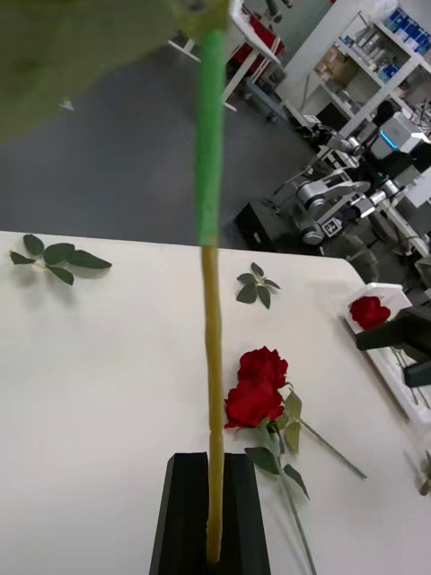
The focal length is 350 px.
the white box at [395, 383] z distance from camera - 0.84 meters
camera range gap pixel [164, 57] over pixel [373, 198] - 2.08 meters
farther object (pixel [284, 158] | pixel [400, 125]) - Pixel [284, 158]
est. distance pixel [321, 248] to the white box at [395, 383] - 2.17 meters
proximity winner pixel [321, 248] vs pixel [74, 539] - Pixel [74, 539]
